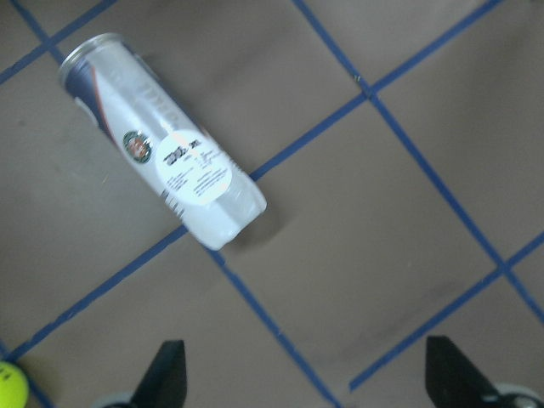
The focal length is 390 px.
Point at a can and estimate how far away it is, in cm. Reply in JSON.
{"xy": [162, 144], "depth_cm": 33.9}
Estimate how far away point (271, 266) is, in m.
0.416
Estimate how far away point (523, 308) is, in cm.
43.1
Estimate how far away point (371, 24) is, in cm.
42.5
